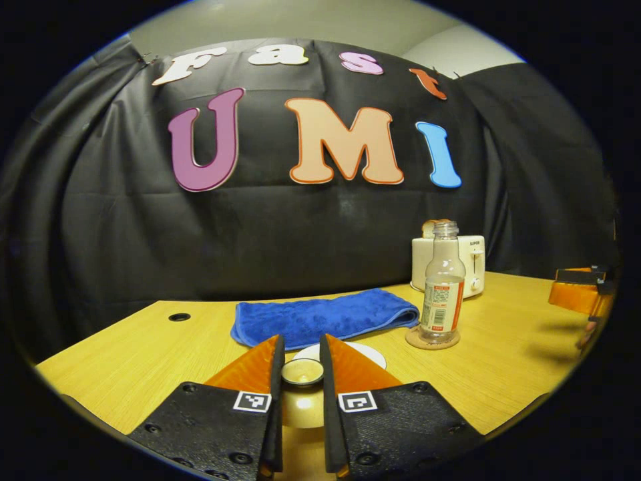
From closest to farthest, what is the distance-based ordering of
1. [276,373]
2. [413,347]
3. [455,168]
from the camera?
1. [276,373]
2. [413,347]
3. [455,168]

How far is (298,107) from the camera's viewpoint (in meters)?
0.525

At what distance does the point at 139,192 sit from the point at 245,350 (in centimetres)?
57.0

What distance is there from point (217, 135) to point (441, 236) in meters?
0.556

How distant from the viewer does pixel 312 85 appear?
1.785 ft

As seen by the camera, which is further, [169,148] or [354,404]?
[169,148]

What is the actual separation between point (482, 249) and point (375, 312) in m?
0.313

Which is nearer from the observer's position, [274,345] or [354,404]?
[354,404]

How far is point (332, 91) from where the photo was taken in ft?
1.838

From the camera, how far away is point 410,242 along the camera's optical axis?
2.029 ft

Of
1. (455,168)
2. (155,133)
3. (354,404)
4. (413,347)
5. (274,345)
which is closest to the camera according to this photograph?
(354,404)

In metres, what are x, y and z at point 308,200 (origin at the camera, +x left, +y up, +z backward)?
(0.030, 0.120, -0.548)

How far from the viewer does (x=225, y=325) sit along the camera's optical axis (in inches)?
14.15

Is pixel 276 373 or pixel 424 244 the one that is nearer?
pixel 276 373

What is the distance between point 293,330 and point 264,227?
32.2 centimetres

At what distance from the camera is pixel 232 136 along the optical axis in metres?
0.435

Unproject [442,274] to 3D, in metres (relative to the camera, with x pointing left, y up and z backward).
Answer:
(-0.162, -0.049, -0.247)

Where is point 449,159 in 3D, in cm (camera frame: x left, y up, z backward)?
(-49.6, 34.8, -64.7)

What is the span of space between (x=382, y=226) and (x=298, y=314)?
38.5 centimetres

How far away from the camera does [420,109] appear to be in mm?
650

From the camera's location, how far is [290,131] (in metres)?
0.525

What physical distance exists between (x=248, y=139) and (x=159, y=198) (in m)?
0.313

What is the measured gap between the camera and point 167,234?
1.554 ft
